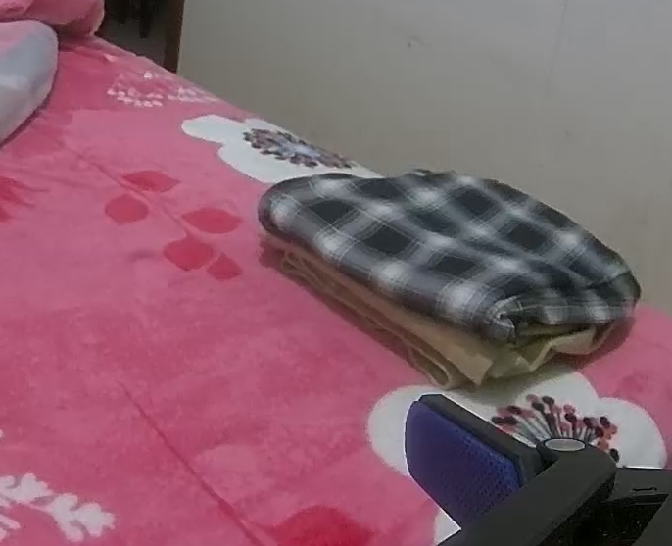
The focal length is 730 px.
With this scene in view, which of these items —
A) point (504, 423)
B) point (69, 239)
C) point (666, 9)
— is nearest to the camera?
point (504, 423)

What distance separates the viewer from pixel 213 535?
344 mm

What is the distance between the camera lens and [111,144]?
0.741 m

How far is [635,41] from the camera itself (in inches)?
46.71

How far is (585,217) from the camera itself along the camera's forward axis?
52.98 inches

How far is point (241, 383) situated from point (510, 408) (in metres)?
0.179

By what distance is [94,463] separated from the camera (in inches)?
14.58

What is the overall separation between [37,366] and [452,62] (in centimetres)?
121.9

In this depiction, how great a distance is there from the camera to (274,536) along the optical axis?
1.154 ft

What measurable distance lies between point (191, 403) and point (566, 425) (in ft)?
0.809

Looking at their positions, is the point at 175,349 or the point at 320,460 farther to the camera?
the point at 175,349

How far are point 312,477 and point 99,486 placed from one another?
11.5 centimetres

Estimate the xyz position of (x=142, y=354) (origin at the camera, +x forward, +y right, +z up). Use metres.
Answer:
(0.463, -0.123, -0.053)

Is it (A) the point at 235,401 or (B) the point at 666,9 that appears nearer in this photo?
(A) the point at 235,401

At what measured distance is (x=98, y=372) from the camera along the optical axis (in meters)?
0.437

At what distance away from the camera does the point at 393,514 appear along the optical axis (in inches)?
14.97

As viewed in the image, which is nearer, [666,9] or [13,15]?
[13,15]

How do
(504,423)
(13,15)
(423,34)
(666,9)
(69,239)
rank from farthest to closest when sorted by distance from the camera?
(423,34) → (666,9) → (13,15) → (69,239) → (504,423)

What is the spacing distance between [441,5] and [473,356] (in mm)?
1148

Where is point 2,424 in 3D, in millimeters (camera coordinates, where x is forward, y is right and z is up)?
(376, -182, -87)

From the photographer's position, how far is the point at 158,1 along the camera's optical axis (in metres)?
2.585

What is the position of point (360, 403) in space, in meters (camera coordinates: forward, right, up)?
(0.463, 0.017, -0.081)

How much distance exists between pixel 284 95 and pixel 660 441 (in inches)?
58.35
